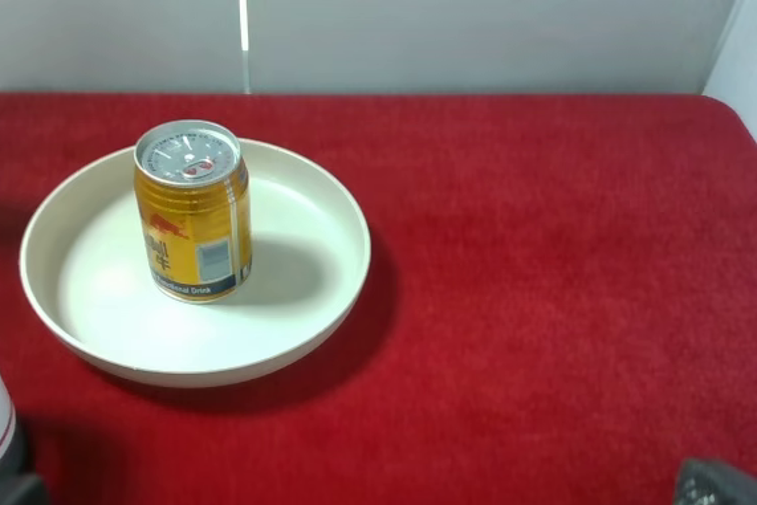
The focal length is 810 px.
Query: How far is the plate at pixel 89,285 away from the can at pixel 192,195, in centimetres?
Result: ~10.9 centimetres
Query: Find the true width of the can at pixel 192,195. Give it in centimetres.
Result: ~6.1 centimetres
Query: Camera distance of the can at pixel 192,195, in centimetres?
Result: ~43.9 centimetres
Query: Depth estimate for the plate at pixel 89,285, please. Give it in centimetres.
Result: ~50.3 centimetres
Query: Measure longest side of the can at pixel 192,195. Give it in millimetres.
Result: ~108 millimetres
